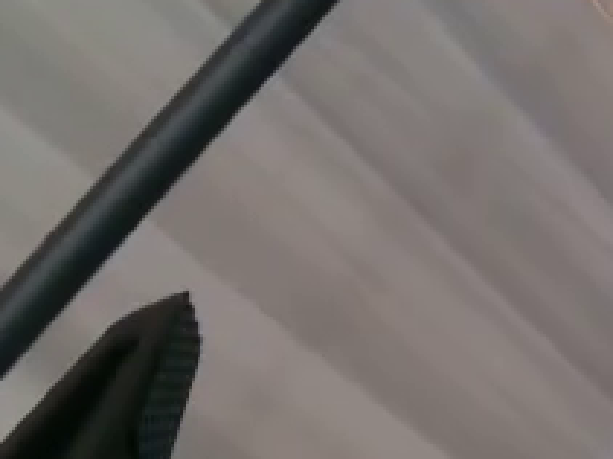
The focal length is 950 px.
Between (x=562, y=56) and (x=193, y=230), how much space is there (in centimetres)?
50.4

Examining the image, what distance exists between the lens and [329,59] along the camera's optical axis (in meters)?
1.092

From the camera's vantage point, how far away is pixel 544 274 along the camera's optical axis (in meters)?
1.209

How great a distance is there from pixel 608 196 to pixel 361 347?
390 millimetres

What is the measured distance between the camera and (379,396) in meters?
1.158

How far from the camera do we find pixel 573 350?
1.234 m

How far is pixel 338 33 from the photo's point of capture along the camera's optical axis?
1.090m

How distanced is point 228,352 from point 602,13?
0.629 meters

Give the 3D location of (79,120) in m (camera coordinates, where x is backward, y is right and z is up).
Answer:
(-0.998, -0.215, 0.101)

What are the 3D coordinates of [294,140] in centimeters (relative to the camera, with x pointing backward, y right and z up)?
(-109.0, -0.9, 9.5)

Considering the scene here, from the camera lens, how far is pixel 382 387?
115.8cm

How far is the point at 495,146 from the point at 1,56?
549 millimetres

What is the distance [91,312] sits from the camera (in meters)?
0.999

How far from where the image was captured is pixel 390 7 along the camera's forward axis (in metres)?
1.107

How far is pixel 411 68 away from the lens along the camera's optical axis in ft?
3.684

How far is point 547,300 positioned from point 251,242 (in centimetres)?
40.2

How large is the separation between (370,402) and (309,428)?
0.267ft

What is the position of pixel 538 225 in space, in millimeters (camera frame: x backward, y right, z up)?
(-1196, 298, 5)
